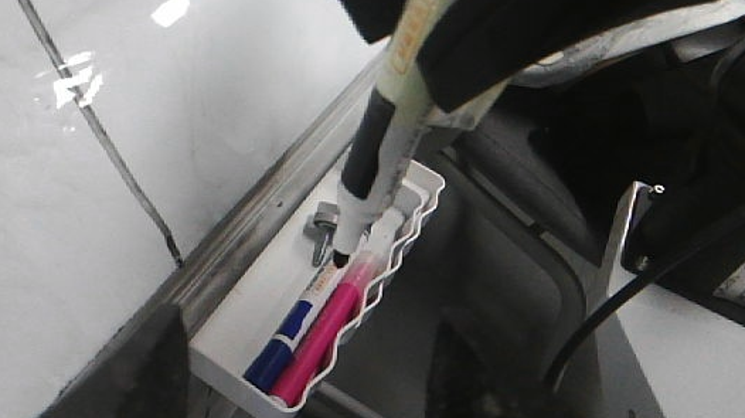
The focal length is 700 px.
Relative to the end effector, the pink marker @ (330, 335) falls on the right.
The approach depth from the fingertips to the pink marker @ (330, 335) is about two hundred sixty-three millimetres.
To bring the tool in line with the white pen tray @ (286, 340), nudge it left.
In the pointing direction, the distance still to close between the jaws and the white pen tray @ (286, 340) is two hundred fifty-one millimetres.
